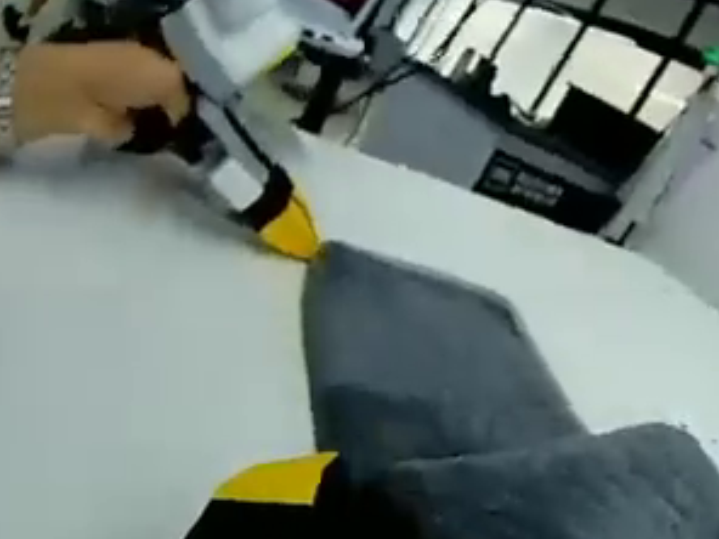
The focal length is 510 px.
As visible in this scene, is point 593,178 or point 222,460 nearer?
point 222,460

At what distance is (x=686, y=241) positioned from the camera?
7.637 ft

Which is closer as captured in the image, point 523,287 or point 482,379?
point 482,379

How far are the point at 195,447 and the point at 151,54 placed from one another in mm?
216

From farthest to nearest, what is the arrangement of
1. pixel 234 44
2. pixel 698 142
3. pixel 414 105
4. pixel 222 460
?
1. pixel 414 105
2. pixel 698 142
3. pixel 234 44
4. pixel 222 460

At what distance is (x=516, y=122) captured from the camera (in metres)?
2.415

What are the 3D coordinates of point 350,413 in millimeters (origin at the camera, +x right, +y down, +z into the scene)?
(-7, 66, 235)

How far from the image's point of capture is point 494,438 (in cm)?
25.3

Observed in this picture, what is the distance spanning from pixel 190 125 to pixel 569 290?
450 mm

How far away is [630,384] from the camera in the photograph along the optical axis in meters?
0.397

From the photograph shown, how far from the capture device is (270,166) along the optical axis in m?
0.329

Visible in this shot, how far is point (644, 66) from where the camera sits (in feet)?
11.241

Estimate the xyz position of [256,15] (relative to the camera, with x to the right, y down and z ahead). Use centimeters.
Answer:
(-7.2, -14.5, 28.0)

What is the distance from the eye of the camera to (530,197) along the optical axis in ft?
7.978

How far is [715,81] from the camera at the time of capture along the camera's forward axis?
2058 millimetres

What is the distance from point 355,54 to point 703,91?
8.121ft

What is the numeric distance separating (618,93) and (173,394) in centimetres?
429.6

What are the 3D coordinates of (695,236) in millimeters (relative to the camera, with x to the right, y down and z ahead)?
(1750, -161, 2288)

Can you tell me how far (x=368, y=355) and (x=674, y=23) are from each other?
4.283m

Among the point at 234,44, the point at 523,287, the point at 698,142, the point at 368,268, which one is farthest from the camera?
the point at 698,142

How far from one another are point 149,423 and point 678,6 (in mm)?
4485

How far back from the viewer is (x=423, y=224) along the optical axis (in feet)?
1.746

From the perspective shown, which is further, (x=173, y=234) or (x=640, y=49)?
(x=640, y=49)
